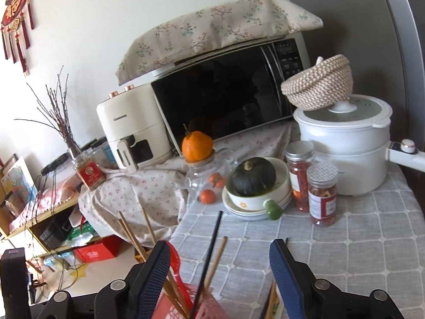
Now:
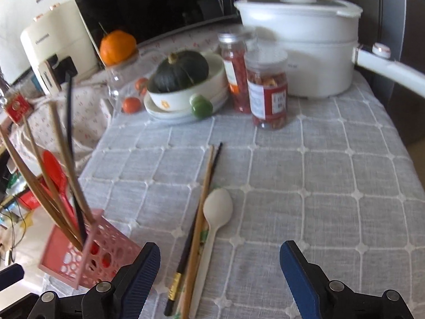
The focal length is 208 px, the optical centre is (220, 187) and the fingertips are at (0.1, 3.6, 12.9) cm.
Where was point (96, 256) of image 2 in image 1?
[203, 318]
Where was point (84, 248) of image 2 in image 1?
[199, 313]
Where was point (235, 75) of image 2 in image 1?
[298, 185]
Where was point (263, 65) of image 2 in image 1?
[321, 182]
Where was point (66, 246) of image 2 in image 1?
[169, 309]
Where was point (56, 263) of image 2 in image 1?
out of view
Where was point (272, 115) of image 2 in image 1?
[326, 216]
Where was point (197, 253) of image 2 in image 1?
out of view
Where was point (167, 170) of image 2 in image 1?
[244, 257]
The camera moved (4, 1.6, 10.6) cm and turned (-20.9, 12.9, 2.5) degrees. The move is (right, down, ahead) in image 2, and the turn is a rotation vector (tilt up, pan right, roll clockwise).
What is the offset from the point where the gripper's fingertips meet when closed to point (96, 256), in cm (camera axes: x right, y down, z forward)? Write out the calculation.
Same point in image 1: (203, 318)
Lens distortion: too large to triangulate
Estimated depth ≈ 15.6 cm
Right of the camera ≈ -11.2 cm
Down from the camera ≈ 6.3 cm
Offset = (right, down, depth) - fingertips = (-11.2, 6.3, 15.6) - (0.1, 3.6, 12.9) = (-11.3, 2.7, 2.7) cm
Between the fingers? no
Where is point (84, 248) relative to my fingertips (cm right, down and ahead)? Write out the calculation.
Same point in image 1: (199, 313)
Lens distortion: too large to triangulate
Estimated depth ≈ 14.3 cm
Right of the camera ≈ -11.5 cm
Down from the camera ≈ 5.2 cm
Offset = (right, down, depth) - fingertips = (-11.5, 5.2, 14.3) - (0.1, 3.6, 12.9) = (-11.6, 1.6, 1.4) cm
Between the fingers? no
